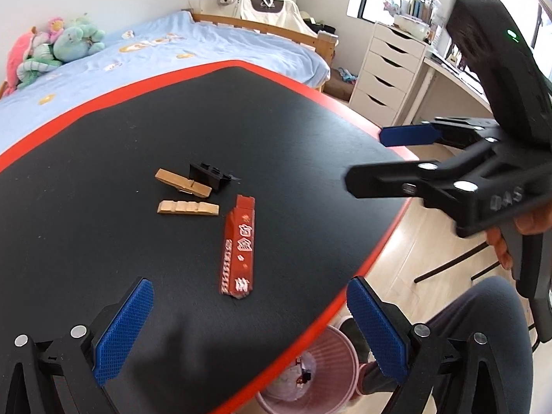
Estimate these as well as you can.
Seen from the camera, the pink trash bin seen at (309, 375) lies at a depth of 20 inches.
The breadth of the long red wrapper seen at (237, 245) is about 1 inch.
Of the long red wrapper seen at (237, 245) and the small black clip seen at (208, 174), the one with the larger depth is the small black clip.
